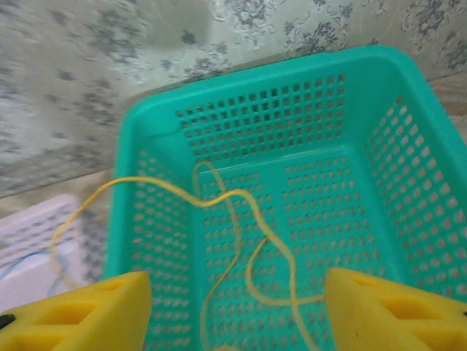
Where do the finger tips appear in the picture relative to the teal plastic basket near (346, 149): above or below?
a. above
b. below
b
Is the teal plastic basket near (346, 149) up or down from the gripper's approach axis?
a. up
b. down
b
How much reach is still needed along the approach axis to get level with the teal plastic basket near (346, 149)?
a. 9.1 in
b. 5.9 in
a
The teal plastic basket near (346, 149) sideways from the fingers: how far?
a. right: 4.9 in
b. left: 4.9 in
a
